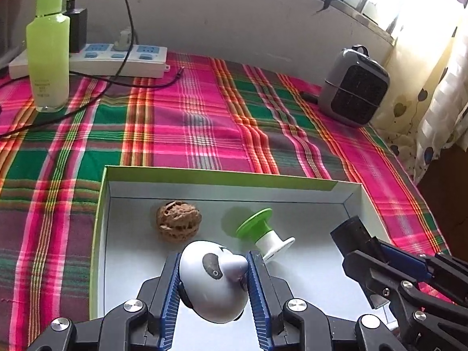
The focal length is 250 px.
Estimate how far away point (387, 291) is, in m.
0.107
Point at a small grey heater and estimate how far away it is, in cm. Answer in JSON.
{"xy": [357, 83], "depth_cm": 32.7}
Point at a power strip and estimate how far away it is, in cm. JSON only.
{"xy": [99, 58], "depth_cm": 27.8}
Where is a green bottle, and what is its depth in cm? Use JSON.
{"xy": [48, 33], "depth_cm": 15.8}
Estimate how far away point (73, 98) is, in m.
0.250
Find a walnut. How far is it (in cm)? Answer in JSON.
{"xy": [177, 219], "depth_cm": 15.5}
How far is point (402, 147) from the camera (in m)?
0.577
